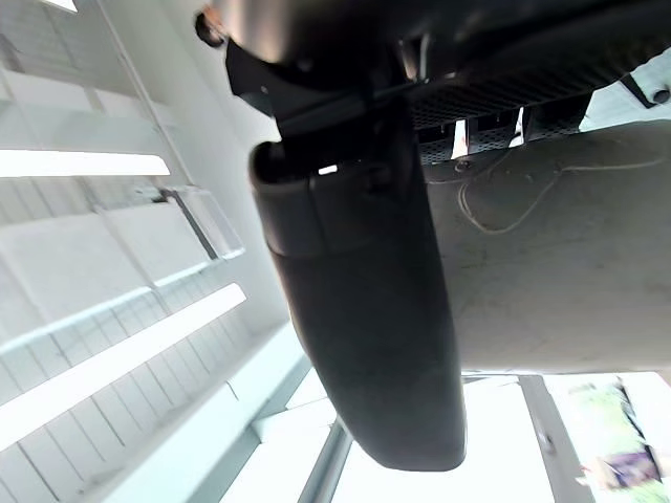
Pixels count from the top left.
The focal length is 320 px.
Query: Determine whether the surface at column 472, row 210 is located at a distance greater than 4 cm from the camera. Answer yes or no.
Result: yes
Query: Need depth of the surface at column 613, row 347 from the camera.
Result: It's about 8 cm away.
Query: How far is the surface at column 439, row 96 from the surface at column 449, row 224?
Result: 3 cm or so.
